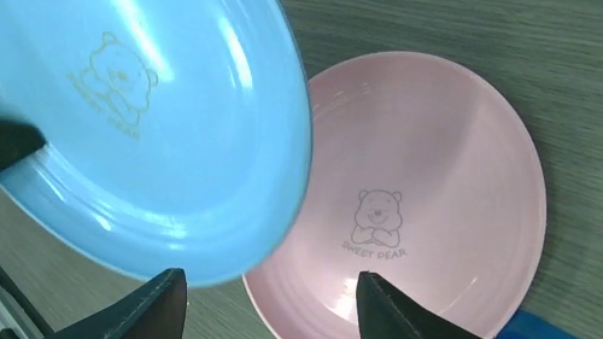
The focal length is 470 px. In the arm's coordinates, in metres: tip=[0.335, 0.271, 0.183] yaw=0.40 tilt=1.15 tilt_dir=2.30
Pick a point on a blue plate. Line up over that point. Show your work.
Blue plate: at (144, 48)
Where the gripper would land: (431, 292)
Error right in the picture ≈ -0.055 m
Error up in the picture ≈ 0.093 m
Picture right, in the arm's axes = (cos(yaw), sin(yaw)) = (cos(0.40), sin(0.40)) = (0.921, 0.389)
Picture up, in the arm's axes = (-sin(yaw), cos(yaw)) = (-0.389, 0.921)
Move = error right × picture right + error up × picture up = -0.055 × (0.921, 0.389) + 0.093 × (-0.389, 0.921) = (-0.087, 0.064) m
Goal = tip + move = (0.335, 0.271) + (-0.087, 0.064) = (0.248, 0.335) m
Length of the move = √((-0.087)² + 0.064²) = 0.108 m
Already lined up (within 0.02 m)? 0.108 ≥ 0.02, so no
